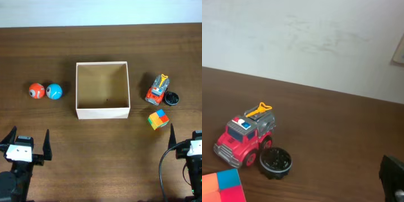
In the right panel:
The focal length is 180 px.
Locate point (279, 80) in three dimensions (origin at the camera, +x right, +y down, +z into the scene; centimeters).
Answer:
(-8.0, -7.1, 62.2)

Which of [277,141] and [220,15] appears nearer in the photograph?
[277,141]

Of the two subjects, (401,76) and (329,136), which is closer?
(329,136)

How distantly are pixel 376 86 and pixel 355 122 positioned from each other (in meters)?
0.215

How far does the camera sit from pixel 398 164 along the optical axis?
0.281ft

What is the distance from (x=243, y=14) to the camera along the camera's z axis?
1.697 ft

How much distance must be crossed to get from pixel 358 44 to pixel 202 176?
0.537m

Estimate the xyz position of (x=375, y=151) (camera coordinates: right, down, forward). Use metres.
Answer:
(0.154, 0.109, 0.411)

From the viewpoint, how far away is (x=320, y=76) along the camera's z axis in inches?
24.51

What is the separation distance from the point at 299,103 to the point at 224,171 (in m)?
0.323

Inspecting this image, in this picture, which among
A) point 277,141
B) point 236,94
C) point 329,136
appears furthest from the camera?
point 236,94

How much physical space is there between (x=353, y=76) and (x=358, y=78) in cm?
2.1

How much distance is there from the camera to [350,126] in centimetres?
47.5

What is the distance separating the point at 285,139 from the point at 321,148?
2.99 inches

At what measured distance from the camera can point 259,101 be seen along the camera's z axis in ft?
1.566

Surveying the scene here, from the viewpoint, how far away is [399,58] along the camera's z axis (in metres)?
0.589

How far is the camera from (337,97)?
0.613 meters

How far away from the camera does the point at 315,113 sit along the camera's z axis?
0.491 metres

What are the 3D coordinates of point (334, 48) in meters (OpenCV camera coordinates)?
(0.096, -0.164, 0.579)

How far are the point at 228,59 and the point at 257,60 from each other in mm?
97

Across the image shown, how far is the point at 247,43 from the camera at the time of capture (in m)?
0.556

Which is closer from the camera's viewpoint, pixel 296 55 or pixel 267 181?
pixel 267 181

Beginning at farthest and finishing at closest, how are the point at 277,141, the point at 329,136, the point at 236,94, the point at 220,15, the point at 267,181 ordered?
the point at 220,15 → the point at 236,94 → the point at 329,136 → the point at 277,141 → the point at 267,181
